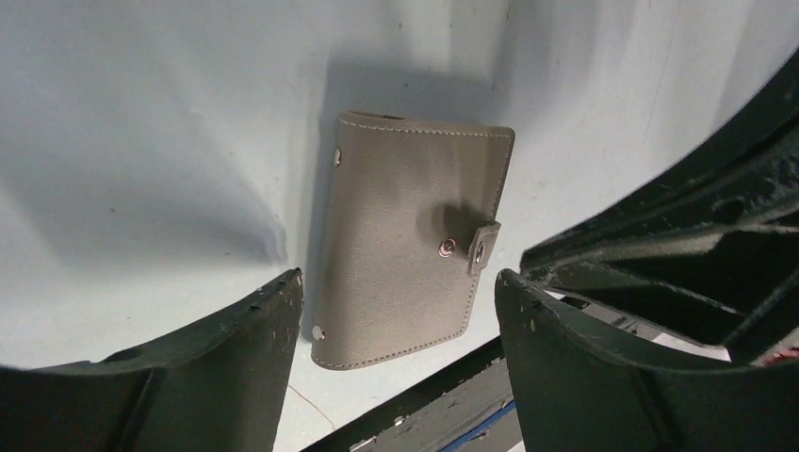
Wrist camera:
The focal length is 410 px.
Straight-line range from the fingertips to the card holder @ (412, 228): 0.021 m.
